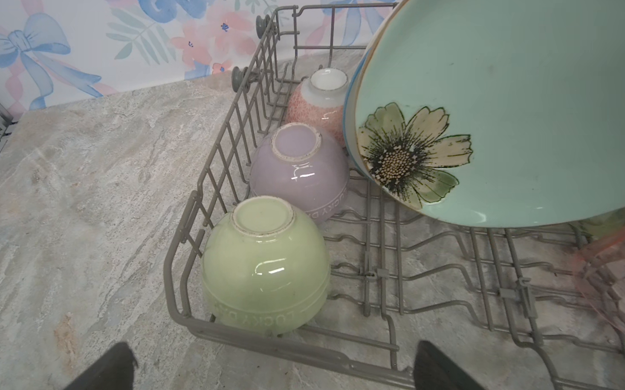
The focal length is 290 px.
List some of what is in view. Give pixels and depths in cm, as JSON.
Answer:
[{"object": "green bowl", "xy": [265, 271], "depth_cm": 20.2}, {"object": "pink bowl", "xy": [317, 107], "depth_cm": 33.2}, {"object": "lilac bowl", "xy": [298, 173], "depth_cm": 27.7}, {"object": "marble-look bench", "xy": [47, 196], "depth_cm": 34.5}]

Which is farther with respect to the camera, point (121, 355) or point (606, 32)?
point (606, 32)

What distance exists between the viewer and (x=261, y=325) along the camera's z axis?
20.4 centimetres

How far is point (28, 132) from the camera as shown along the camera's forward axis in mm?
418

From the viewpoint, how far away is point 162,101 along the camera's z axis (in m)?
0.454

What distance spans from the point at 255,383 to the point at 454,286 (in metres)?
0.196

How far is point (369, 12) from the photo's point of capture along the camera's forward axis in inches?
20.89

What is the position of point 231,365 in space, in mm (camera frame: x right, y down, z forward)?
(-72, 139, 243)

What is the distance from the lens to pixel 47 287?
275 mm

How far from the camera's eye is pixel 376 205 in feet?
1.105

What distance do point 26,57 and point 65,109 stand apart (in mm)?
92

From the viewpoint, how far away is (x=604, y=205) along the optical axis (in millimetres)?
255

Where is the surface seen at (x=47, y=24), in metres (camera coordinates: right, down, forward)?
(-0.418, -0.254, 0.397)

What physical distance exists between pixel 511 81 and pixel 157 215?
0.360 meters

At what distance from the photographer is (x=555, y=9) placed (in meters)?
0.196

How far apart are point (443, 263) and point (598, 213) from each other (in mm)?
115

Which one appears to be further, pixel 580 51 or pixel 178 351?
pixel 178 351

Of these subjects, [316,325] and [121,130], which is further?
[121,130]
